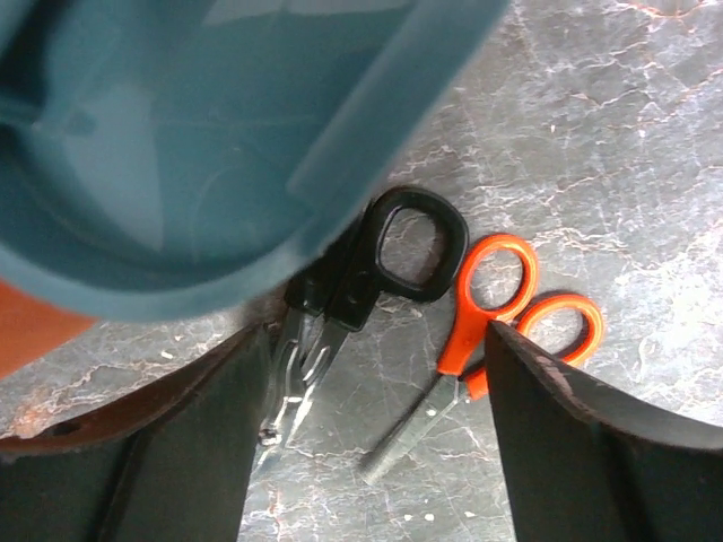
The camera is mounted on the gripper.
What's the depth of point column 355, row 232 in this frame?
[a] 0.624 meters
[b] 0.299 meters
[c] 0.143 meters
[c]
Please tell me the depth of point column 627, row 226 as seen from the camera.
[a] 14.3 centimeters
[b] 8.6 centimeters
[a]
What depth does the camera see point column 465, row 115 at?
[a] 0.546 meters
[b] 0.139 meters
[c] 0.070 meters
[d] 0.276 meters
[b]
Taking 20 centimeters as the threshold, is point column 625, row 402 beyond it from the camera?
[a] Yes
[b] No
[b]
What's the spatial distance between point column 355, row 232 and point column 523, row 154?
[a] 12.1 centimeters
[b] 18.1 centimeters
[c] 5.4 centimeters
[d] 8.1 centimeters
[c]
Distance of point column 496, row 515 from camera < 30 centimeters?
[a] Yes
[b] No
[a]
